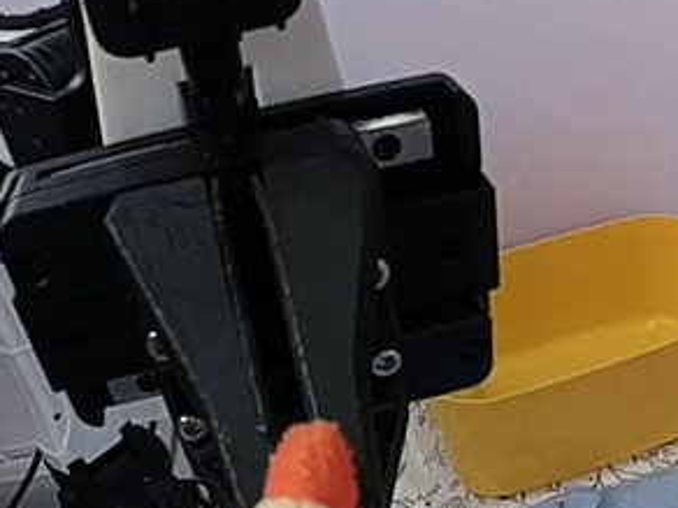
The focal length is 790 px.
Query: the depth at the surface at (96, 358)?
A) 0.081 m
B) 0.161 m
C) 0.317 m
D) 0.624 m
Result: B) 0.161 m
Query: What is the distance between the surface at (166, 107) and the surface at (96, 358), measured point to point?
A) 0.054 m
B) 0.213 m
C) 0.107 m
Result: A) 0.054 m
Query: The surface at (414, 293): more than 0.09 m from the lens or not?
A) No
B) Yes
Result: B) Yes
